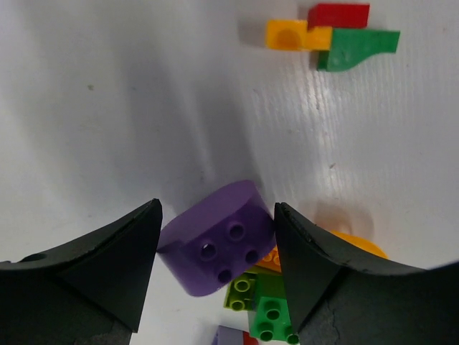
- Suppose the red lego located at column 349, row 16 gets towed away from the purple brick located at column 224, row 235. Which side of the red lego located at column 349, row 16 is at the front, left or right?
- right
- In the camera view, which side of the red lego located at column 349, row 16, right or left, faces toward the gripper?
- left
